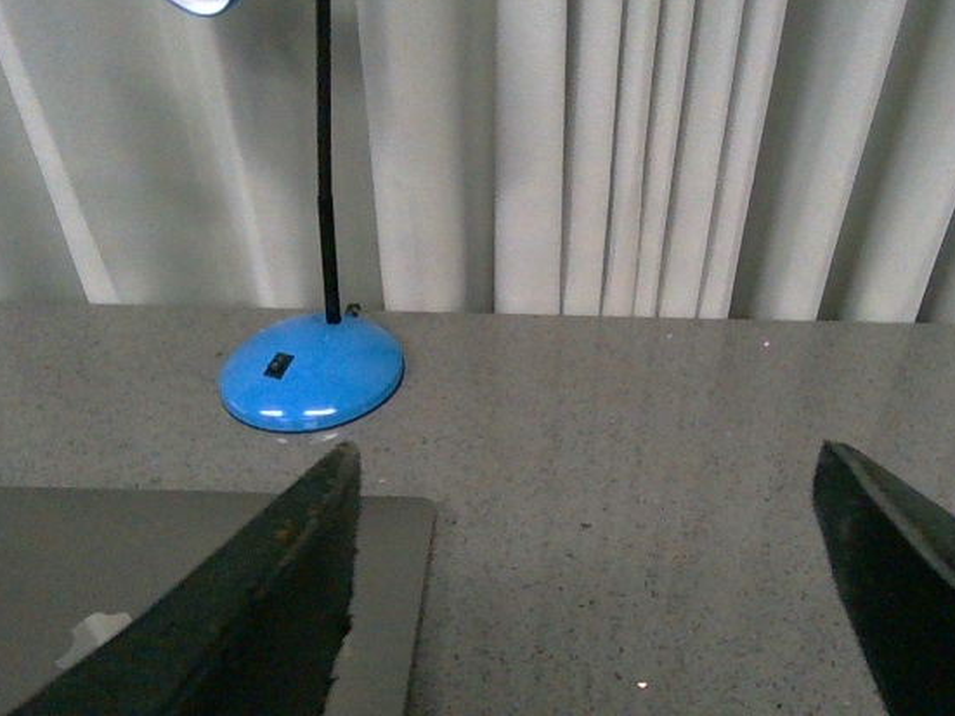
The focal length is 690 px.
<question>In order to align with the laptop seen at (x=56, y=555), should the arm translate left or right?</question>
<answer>left</answer>
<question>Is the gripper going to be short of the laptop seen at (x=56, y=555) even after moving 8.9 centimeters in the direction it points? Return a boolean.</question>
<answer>true</answer>
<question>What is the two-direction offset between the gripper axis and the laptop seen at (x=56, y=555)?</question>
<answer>left by 26.8 centimeters and down by 24.1 centimeters</answer>
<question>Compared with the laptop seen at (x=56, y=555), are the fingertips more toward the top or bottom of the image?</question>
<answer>top</answer>
